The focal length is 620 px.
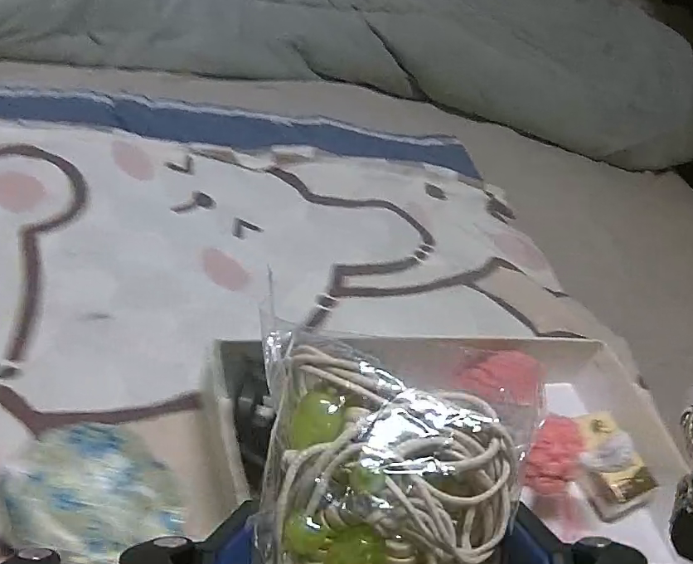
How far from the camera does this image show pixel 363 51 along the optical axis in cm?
75.7

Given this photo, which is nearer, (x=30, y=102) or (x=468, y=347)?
(x=468, y=347)

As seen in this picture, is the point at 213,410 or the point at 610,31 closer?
the point at 213,410

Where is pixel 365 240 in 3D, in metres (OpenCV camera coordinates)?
(0.016, -0.035, 0.519)

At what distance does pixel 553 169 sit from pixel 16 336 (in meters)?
0.749

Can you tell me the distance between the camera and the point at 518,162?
0.819 metres

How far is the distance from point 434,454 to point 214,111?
1.782ft

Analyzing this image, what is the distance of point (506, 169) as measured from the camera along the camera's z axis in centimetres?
77.9

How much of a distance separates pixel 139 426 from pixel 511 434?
9.43 inches

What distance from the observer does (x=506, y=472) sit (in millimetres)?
128

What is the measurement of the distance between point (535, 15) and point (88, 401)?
3.187ft

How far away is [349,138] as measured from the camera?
25.56 inches

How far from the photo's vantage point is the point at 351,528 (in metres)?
0.123

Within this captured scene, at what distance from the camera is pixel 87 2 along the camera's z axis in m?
0.577

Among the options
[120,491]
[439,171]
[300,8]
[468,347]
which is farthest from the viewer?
[300,8]

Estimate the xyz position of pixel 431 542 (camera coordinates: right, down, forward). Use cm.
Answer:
(1.8, 5.4, 12.0)

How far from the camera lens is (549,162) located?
34.15 inches
